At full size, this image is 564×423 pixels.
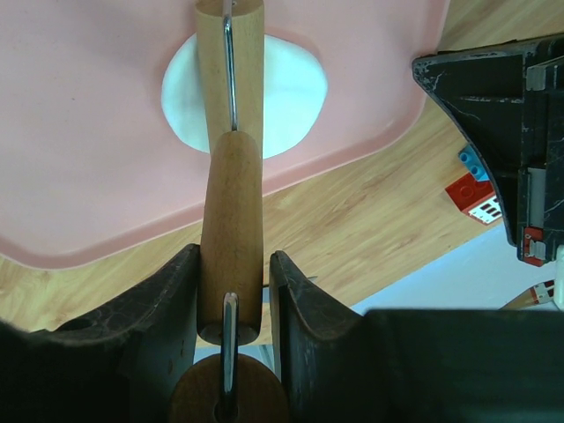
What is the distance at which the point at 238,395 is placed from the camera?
0.290ft

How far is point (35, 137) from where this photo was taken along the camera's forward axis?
7.52 inches

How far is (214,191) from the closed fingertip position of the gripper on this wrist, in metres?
0.026

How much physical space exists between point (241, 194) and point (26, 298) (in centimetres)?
28.7

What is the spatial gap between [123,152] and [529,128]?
8.30 inches

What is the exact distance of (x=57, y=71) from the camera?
16.8cm

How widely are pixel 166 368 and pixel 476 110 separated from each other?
202 mm

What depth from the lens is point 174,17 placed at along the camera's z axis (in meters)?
0.168

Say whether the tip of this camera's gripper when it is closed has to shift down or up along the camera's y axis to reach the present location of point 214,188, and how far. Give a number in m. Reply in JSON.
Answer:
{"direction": "up", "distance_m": 0.027}

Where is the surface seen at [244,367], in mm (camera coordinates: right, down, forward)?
(-9, 39, 93)

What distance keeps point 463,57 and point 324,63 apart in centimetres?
7.3

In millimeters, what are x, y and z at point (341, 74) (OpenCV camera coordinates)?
(36, -84, 233)

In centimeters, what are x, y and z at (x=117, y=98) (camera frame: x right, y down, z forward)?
(-8.6, -5.9, 19.1)

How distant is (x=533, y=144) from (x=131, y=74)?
19.1 centimetres

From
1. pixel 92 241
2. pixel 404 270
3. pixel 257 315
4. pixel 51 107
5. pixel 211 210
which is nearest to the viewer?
pixel 257 315

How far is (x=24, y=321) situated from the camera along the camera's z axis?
1.162 feet

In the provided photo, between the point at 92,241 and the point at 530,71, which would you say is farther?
the point at 92,241

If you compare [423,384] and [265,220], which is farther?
[265,220]

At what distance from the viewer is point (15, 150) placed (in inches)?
7.60

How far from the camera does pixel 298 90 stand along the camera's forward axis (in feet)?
0.692

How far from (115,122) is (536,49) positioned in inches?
7.94

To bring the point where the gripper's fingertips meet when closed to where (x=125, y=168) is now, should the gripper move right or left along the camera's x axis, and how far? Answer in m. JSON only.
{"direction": "left", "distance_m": 0.081}

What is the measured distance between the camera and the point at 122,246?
300 mm

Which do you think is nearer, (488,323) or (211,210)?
(488,323)

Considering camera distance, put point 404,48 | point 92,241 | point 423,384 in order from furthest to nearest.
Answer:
point 92,241
point 404,48
point 423,384

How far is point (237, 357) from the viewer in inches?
3.70

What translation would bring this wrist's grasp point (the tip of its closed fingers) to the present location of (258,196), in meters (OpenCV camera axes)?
(0.009, -0.023, 0.005)
